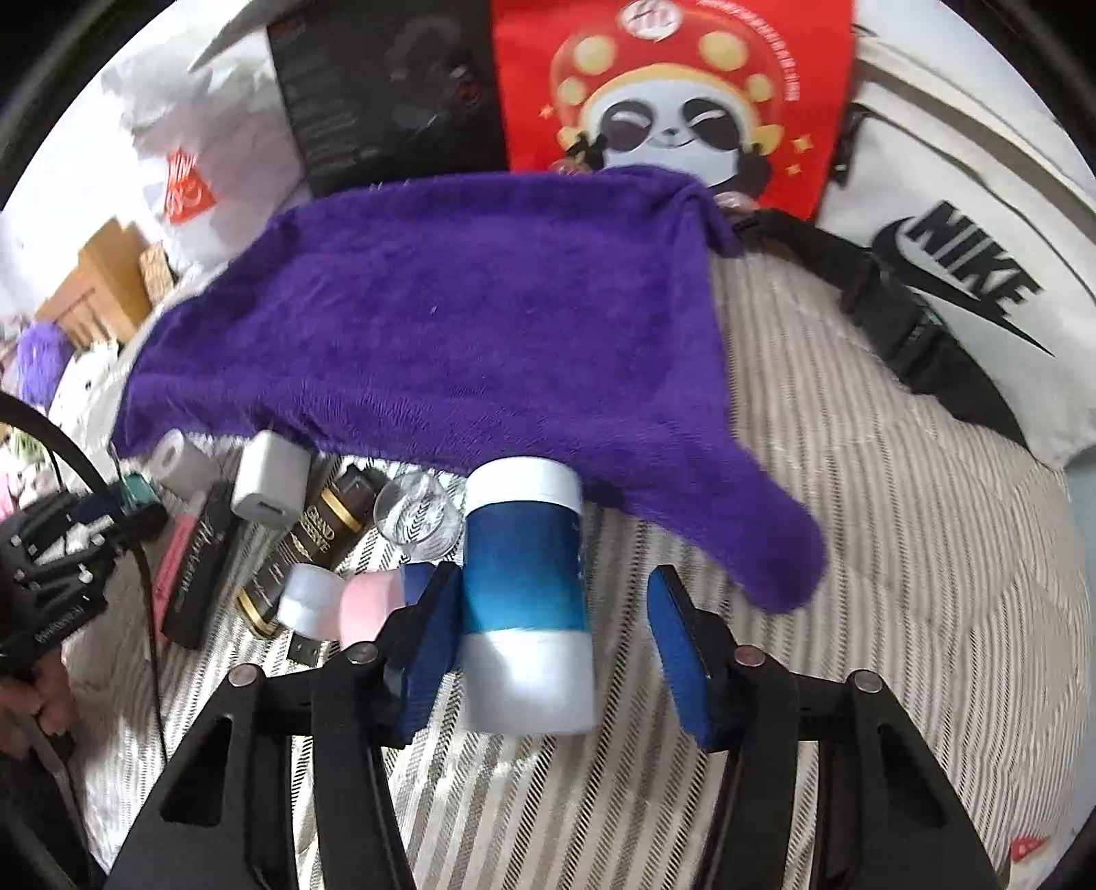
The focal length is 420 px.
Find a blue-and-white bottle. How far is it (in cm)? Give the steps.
Pixel: (526, 589)
Opposite edges: (464, 600), (585, 593)
Size in the image = sqrt((585 - 464)^2 + (600 - 593)^2) = 121 px
Real size ≈ 3.1 cm
Distance = focal length * real size / size in the image = 420 * 3.1 / 121 = 10.8 cm
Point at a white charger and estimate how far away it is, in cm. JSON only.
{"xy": [271, 480], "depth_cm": 13.2}
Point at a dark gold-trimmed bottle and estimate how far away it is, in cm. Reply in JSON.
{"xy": [309, 541], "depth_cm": 13.4}
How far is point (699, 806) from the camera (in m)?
0.090
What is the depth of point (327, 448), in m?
0.159
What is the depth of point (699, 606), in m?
0.125
